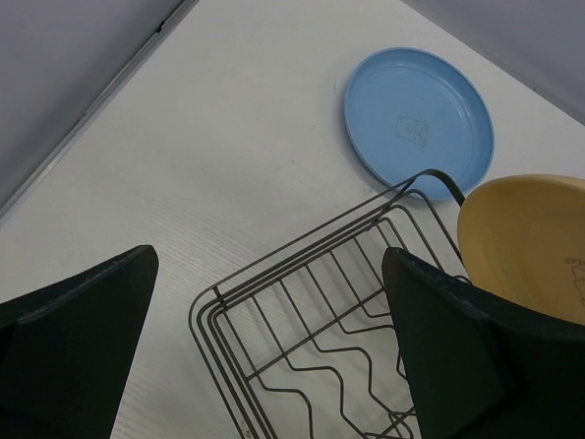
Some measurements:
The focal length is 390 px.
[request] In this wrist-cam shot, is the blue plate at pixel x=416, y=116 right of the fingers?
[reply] yes
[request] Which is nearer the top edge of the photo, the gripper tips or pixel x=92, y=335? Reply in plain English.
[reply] The gripper tips are nearer the top of the photo than pixel x=92, y=335.
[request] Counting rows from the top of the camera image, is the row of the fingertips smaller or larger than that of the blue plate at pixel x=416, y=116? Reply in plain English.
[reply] The row number is larger for the fingertips.
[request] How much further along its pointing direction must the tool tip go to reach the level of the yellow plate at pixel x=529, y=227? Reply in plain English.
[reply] Ignoring sideways offset, the yellow plate at pixel x=529, y=227 is ahead of the fingertips along the tool axis by 0.078 metres.
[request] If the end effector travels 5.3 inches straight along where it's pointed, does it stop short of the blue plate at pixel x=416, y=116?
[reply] yes
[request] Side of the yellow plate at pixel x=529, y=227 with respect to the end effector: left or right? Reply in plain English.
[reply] Compared with the jaws, the yellow plate at pixel x=529, y=227 is off to the right.
